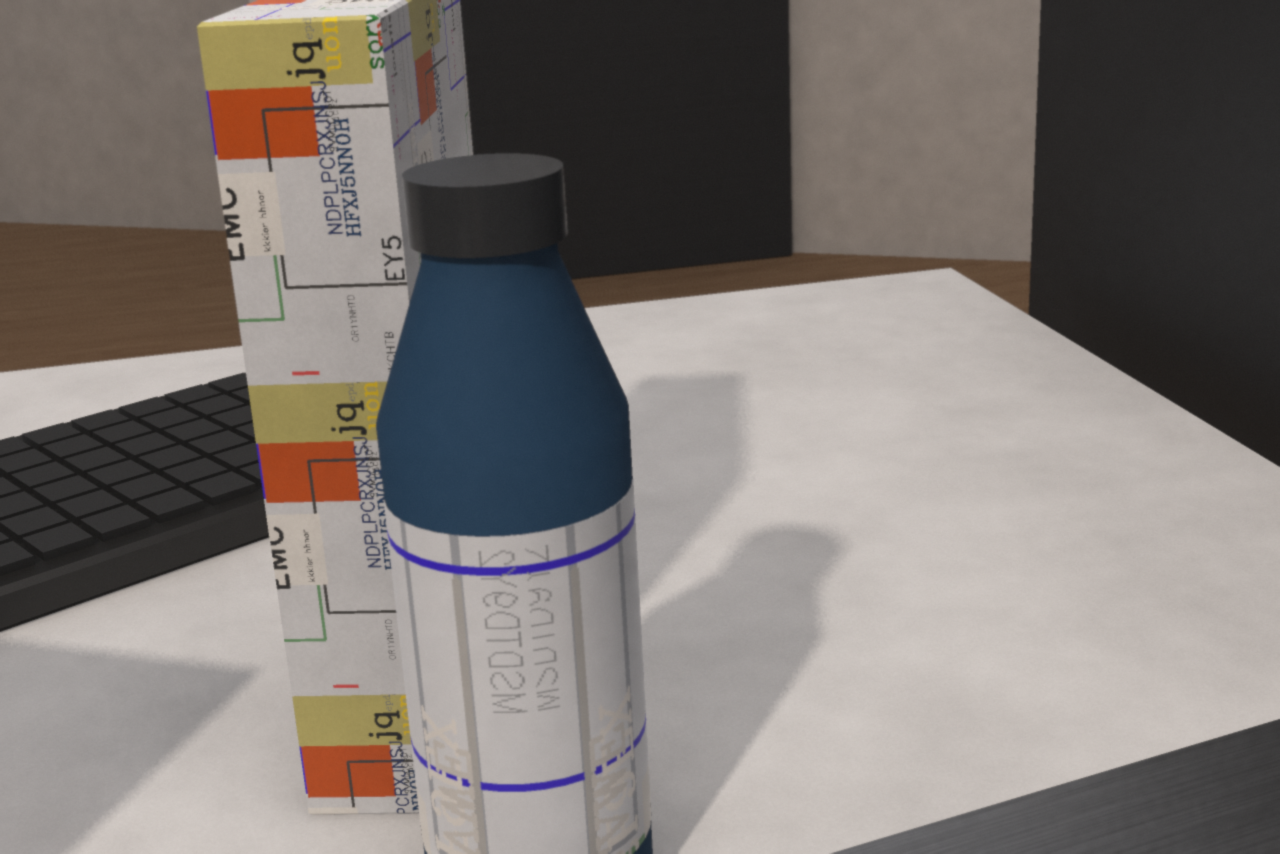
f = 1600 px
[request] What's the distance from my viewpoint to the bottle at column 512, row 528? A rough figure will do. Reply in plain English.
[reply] From the look of it, the bottle at column 512, row 528 is 30 cm from the camera.
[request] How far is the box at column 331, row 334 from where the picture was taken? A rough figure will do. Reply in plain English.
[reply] Seen from the camera, the box at column 331, row 334 lies at a depth of 34 cm.
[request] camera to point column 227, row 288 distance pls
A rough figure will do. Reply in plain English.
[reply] Along the camera's viewing axis, point column 227, row 288 is 352 cm out.
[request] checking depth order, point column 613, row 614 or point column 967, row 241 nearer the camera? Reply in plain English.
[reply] Out of point column 613, row 614 and point column 967, row 241, closest to the camera is point column 613, row 614.
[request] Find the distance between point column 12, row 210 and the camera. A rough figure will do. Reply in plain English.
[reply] The distance between the camera and point column 12, row 210 comes out to 425 cm.
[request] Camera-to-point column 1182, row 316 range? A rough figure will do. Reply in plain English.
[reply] The scene depth at point column 1182, row 316 is 69 cm.
